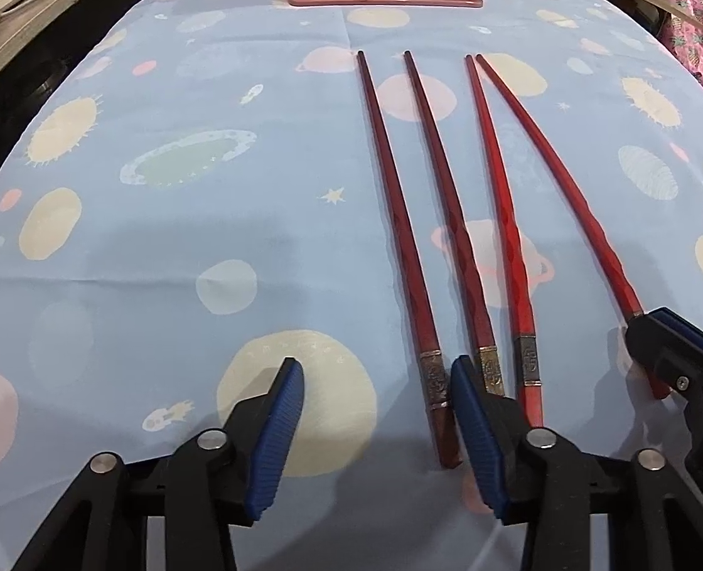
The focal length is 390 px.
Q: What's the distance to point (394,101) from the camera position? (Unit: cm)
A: Roughly 19.8 cm from the viewpoint.
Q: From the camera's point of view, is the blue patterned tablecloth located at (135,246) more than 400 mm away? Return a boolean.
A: False
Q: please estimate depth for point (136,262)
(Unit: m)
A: About 0.149 m.
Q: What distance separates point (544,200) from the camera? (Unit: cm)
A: Estimated at 16.5 cm.
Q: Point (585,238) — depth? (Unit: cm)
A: Looks like 15.5 cm.
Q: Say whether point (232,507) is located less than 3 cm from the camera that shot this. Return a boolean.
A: False
